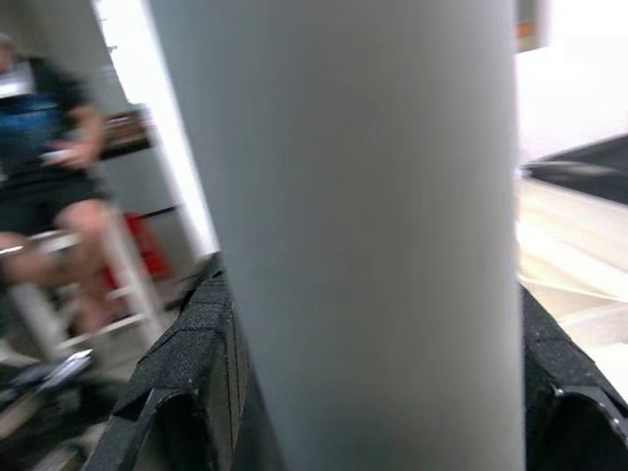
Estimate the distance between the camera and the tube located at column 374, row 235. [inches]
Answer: 2.0 in.
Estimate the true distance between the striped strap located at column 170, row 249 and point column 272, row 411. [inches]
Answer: Not in the image.
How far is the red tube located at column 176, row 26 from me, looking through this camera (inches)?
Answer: No red tube in this image.
